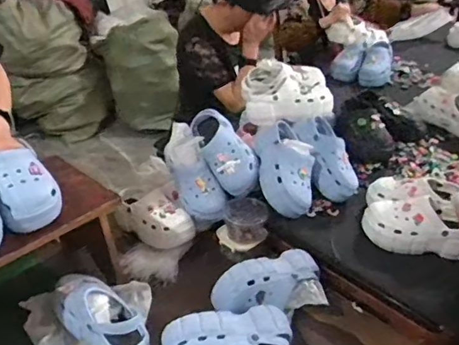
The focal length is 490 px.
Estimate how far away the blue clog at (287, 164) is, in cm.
131.4
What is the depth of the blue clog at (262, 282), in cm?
114.8
